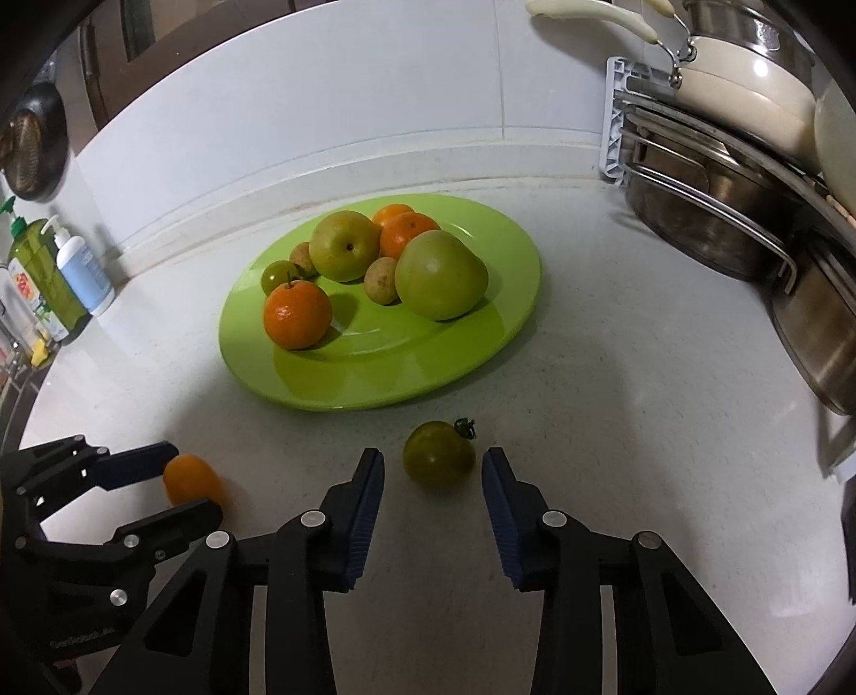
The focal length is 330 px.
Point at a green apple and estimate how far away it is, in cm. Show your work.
Position in the image: (441, 278)
Opposite edges: (409, 308), (466, 247)
Span in pixels = sqrt((466 - 409)^2 + (308 - 247)^2) = 83 px
Physical span: about 4.3 cm
Depth = focal length * physical span / span in pixels = 330 * 4.3 / 83 = 17.1 cm
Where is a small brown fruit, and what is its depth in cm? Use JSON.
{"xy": [379, 283], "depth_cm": 18.4}
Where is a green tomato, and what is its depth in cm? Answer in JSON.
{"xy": [277, 273], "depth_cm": 20.0}
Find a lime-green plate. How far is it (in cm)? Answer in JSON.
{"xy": [379, 355], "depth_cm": 17.3}
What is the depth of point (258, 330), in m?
0.19
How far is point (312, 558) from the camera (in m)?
0.07
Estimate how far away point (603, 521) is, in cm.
11.5
